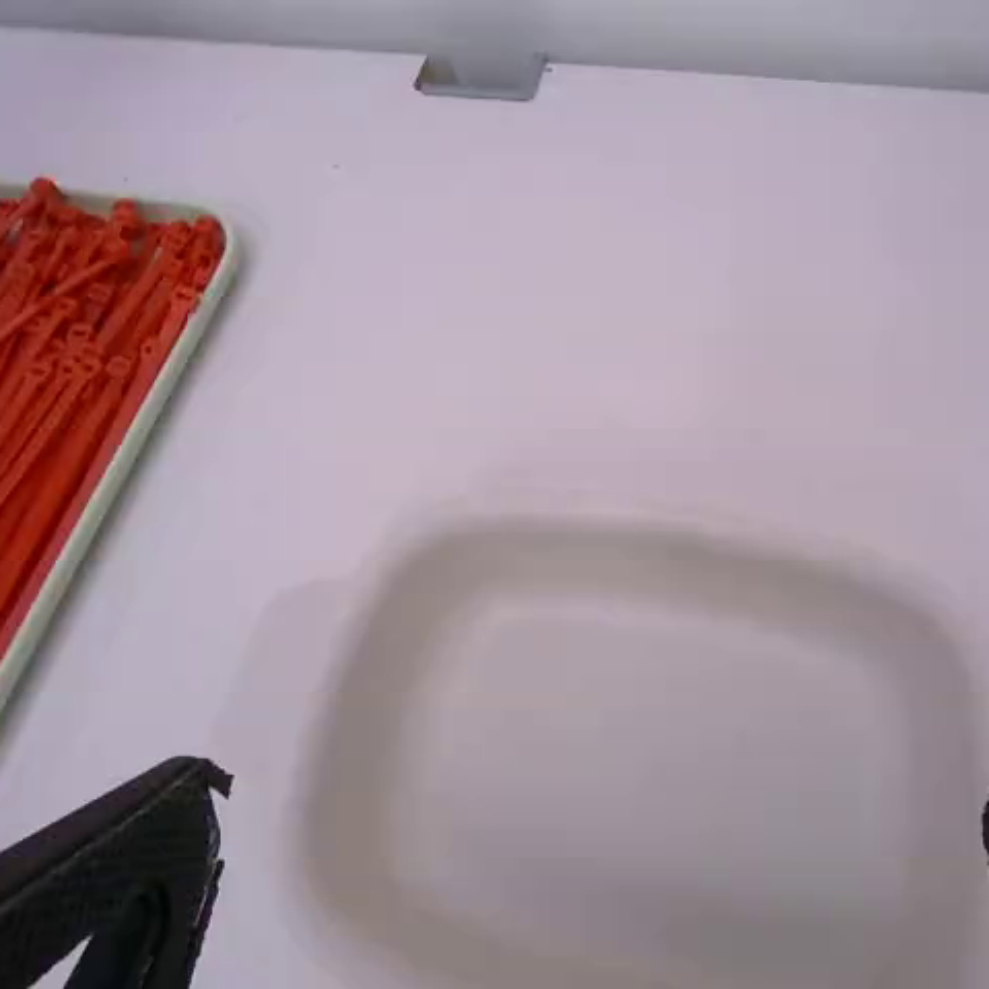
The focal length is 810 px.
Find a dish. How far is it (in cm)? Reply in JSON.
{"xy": [643, 761], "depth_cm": 25.3}
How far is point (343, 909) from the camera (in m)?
0.236
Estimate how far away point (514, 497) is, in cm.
30.2
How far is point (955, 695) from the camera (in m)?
0.228
